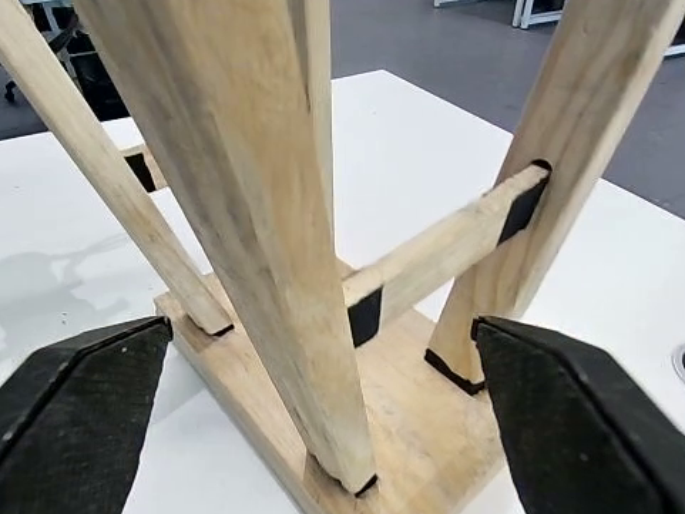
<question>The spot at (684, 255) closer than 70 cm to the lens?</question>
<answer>yes</answer>
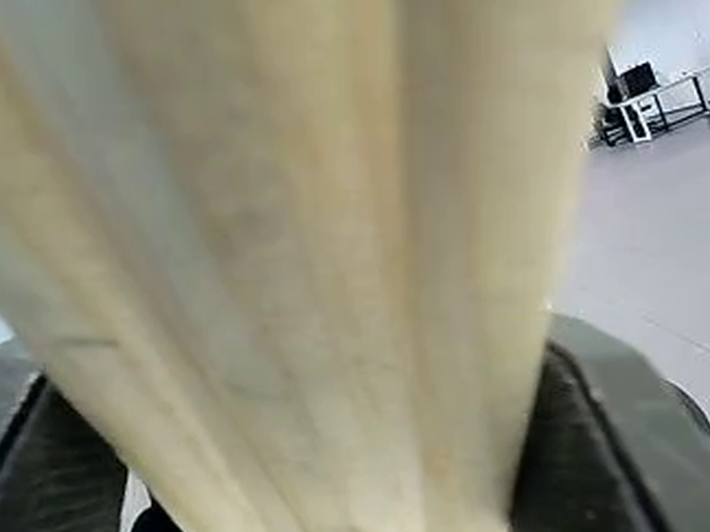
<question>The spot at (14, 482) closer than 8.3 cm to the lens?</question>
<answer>yes</answer>
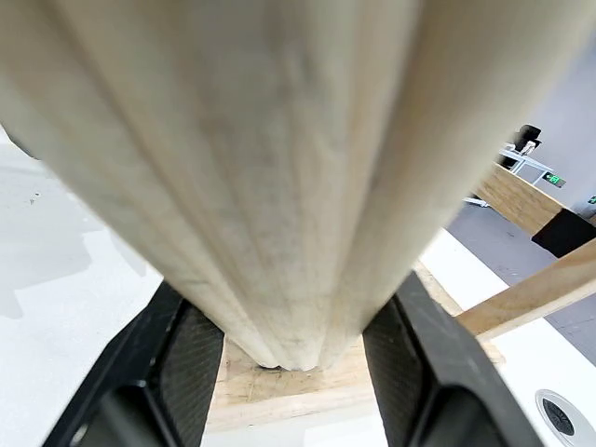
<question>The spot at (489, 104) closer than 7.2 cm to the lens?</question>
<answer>yes</answer>
